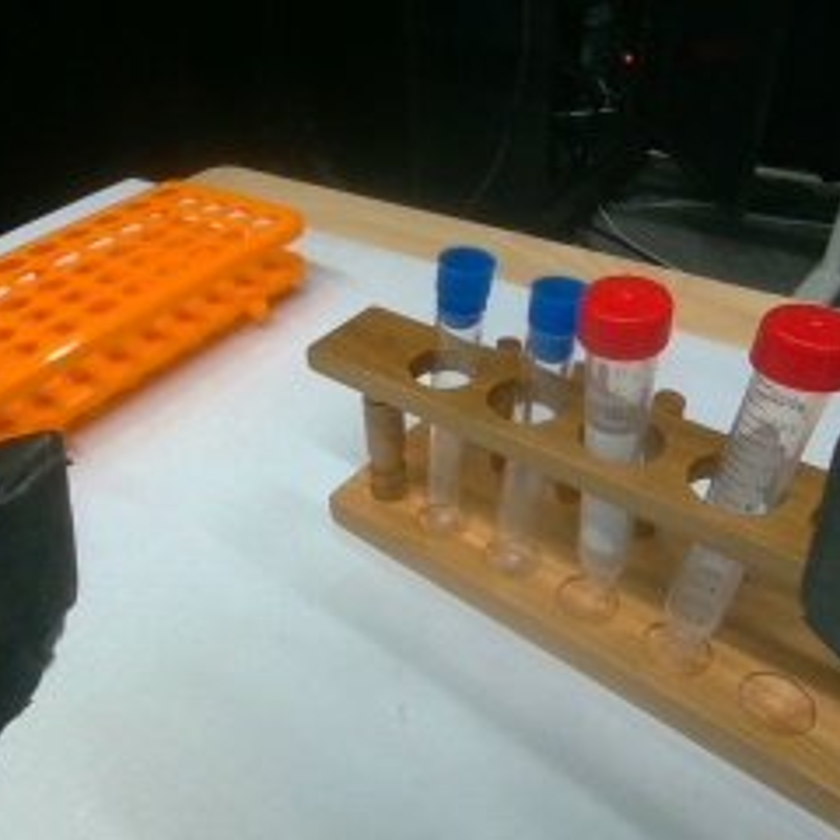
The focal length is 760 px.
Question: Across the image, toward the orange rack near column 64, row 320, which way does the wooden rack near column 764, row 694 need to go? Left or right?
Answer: Left.

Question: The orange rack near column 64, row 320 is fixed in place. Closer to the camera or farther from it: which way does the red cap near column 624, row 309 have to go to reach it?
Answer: Farther.

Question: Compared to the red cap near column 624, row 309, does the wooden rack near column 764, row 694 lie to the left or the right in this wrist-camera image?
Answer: Right.

